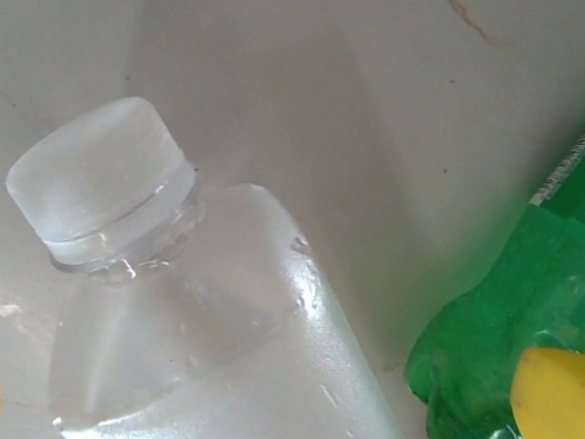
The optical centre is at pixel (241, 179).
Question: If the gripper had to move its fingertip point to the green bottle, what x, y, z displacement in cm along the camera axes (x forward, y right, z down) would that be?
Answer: 3.0, 7.8, -1.0

